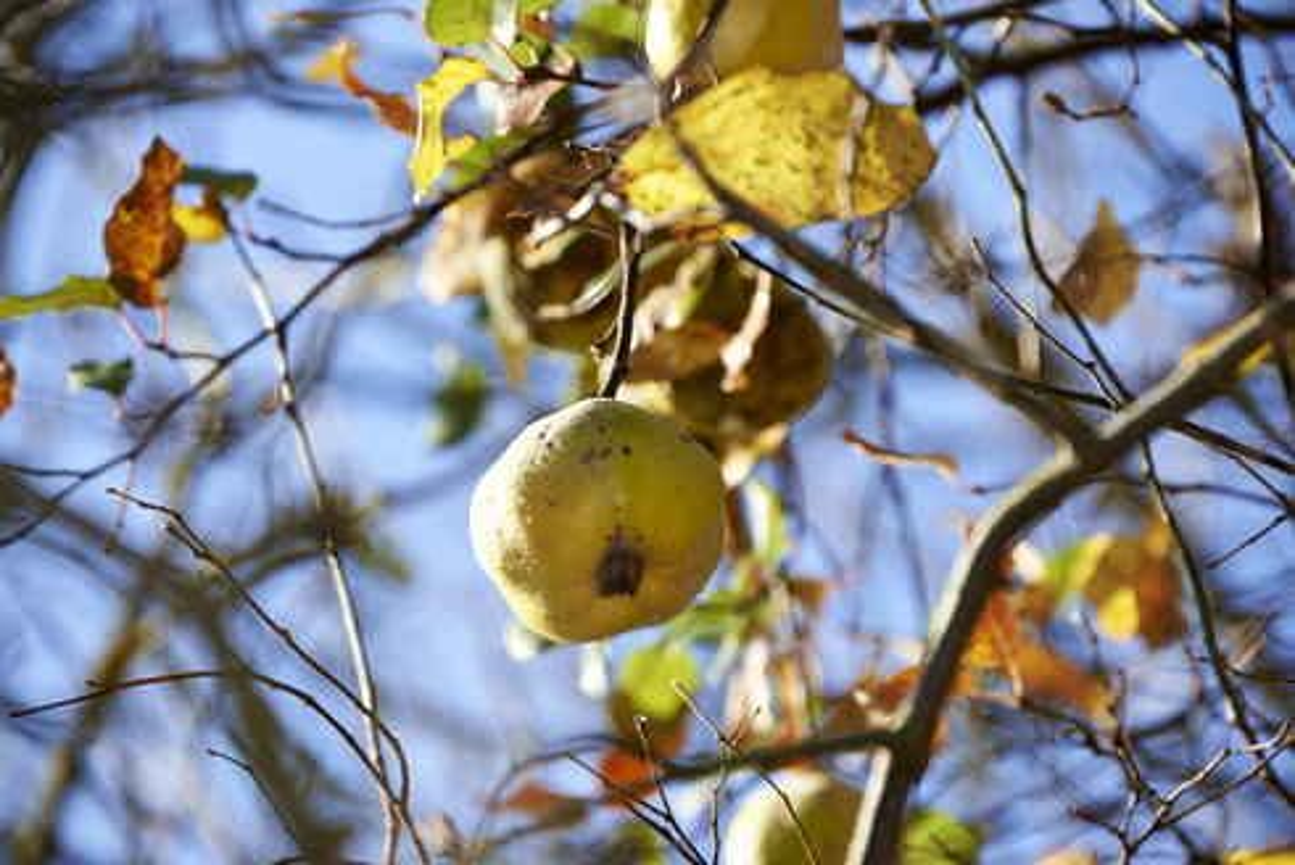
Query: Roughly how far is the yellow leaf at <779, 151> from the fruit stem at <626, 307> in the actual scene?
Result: 9.0 centimeters
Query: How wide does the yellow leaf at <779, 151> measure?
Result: 4.1 centimeters
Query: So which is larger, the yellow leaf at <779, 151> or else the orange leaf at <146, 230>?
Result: the yellow leaf
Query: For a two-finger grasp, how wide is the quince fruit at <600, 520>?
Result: 7.0 centimeters
